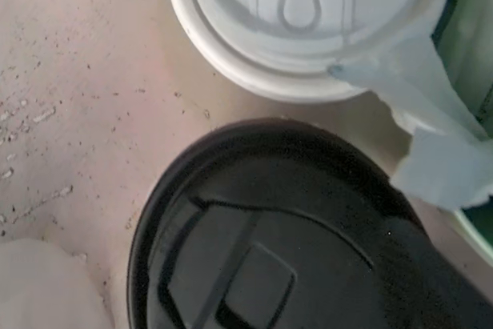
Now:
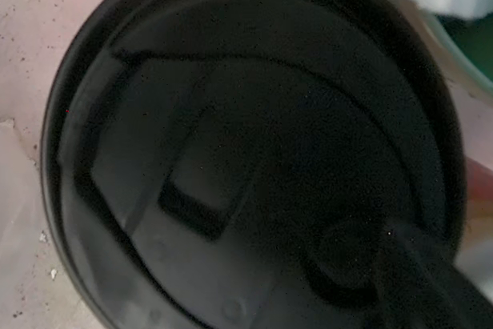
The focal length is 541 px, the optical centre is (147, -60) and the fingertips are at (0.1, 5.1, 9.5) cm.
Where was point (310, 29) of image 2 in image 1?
[334, 197]
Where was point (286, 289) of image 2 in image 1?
out of view
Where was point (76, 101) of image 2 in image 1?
[160, 230]
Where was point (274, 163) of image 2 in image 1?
[302, 295]
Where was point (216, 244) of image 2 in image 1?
out of view
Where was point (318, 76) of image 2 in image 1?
[338, 234]
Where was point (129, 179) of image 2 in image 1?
[195, 296]
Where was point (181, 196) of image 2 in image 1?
[232, 314]
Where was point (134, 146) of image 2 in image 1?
[199, 270]
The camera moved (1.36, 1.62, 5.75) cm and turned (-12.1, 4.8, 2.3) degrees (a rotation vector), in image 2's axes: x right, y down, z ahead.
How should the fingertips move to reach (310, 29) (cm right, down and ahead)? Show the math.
Same point in image 1: (334, 197)
Lens distortion: small, but non-square pixels can throw off triangulation
Depth by eye ≈ 10.3 cm
Right of the camera = (x - centre x) · depth / focal length = (310 - 147) · 10.3 / 541 = 3.1 cm
Down from the camera = (y - centre y) · depth / focal length = (29 - (-60)) · 10.3 / 541 = 1.7 cm
Offset = (right, down, depth) - fingertips = (3.1, 1.7, 10.3) - (0.1, 5.1, 9.5) = (3.0, -3.4, 0.8) cm
Between the fingers? no
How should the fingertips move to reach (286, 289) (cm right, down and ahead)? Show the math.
Same point in image 1: out of view, so can't triangulate
Depth by eye ≈ 10.1 cm
Right of the camera ≈ 2.6 cm
Down from the camera ≈ 6.1 cm
Offset = (right, down, depth) - fingertips = (2.6, 6.1, 10.1) - (0.1, 5.1, 9.5) = (2.5, 1.0, 0.6) cm
Between the fingers? maybe
